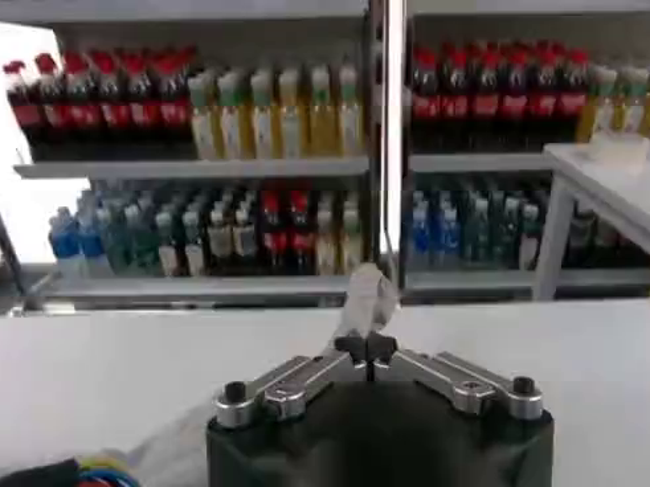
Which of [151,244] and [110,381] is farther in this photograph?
[151,244]

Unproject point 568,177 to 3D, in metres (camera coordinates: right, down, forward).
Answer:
(0.487, -0.131, 0.842)

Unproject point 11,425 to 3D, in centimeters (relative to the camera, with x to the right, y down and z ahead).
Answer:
(-20.8, 12.1, 30.2)

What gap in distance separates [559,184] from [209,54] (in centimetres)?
104.7

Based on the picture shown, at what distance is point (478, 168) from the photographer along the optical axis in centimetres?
106.2

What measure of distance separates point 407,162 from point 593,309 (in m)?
0.675

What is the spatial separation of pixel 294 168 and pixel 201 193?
38.4cm

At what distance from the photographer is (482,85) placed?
1023mm

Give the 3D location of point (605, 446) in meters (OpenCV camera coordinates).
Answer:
(0.174, 0.126, 0.255)

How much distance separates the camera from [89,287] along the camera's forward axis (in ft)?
4.076

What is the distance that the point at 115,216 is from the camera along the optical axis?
1.211m

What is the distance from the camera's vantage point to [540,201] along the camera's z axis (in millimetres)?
1159

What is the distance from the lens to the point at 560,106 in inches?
40.25

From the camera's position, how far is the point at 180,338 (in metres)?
0.377

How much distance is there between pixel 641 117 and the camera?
3.335 feet

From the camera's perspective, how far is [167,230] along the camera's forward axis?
121.2 centimetres

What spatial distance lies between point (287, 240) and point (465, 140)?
0.528m

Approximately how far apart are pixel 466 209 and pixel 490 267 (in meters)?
0.181

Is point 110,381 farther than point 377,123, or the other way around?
point 377,123

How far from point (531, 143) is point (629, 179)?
0.388 meters

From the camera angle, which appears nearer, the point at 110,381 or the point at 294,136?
the point at 110,381
